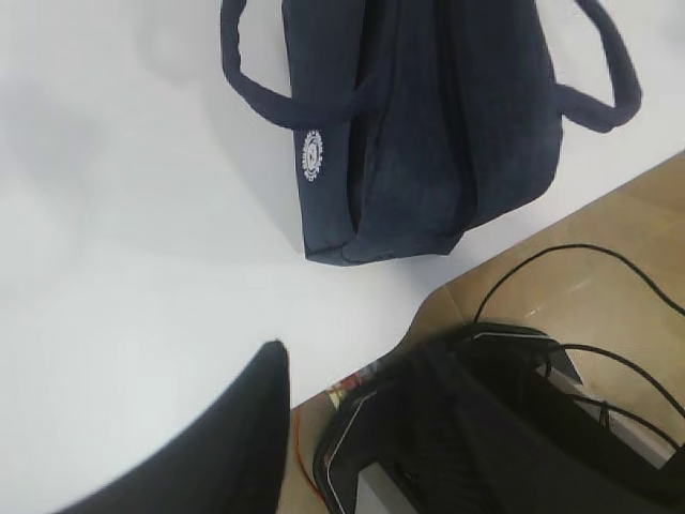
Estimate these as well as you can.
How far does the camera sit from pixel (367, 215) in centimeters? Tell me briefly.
Pixel (367, 215) lies at roughly 28.9 centimetres from the camera.
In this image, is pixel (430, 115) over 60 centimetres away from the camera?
No
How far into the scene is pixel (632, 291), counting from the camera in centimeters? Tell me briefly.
From the lens, pixel (632, 291) is about 129.1 centimetres away.
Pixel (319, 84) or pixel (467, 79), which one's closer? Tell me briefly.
Between pixel (467, 79) and pixel (319, 84), the one closer to the camera is pixel (467, 79).
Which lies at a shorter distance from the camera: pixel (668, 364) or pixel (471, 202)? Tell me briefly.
The nearer to the camera, of pixel (668, 364) and pixel (471, 202), is pixel (471, 202).
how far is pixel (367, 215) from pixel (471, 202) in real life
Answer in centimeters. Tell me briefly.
Going straight from pixel (471, 202) to pixel (367, 215) covers 5.6 centimetres.
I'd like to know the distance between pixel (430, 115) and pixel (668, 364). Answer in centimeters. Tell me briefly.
Pixel (430, 115) and pixel (668, 364) are 129.7 centimetres apart.
